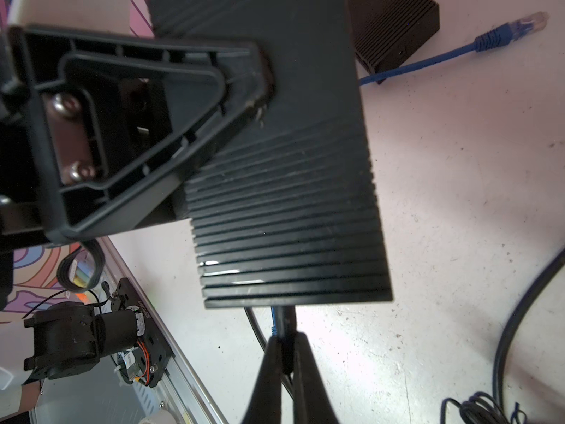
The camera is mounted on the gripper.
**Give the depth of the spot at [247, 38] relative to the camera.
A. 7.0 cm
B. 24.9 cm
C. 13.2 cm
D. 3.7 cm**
A. 7.0 cm

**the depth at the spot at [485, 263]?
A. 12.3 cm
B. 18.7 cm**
B. 18.7 cm

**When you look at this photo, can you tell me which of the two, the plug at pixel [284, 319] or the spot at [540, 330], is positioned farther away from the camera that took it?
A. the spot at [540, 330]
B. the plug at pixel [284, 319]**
A. the spot at [540, 330]

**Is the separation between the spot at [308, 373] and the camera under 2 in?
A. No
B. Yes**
A. No

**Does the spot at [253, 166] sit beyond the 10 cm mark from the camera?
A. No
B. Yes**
A. No

